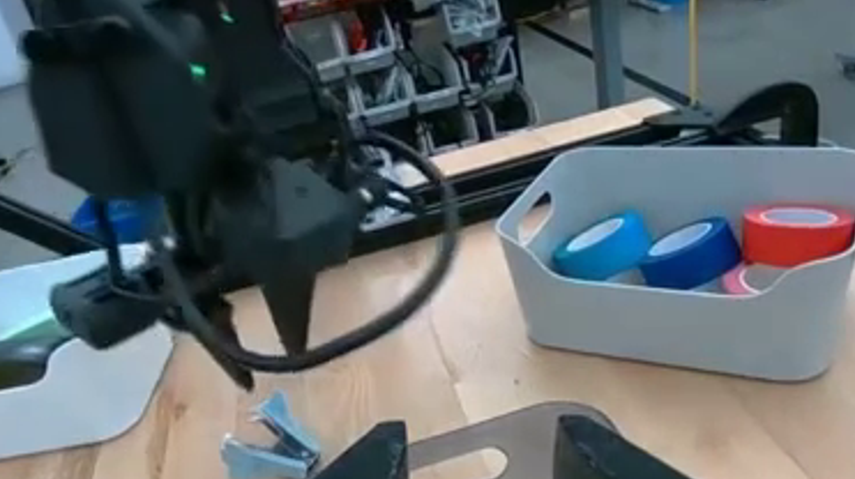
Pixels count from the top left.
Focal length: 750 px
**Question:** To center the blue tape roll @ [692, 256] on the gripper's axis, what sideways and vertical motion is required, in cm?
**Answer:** 16.6 centimeters right, then 7.0 centimeters down.

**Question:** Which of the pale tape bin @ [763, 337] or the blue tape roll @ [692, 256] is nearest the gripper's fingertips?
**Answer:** The pale tape bin.

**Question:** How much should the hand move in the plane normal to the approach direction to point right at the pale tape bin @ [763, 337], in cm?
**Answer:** 17.7 centimeters right, then 9.0 centimeters down.

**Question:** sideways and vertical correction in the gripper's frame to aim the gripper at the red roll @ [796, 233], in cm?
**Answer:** 21.5 centimeters right, then 4.9 centimeters down.

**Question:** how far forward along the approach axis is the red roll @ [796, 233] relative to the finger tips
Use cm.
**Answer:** 32.4 centimeters.

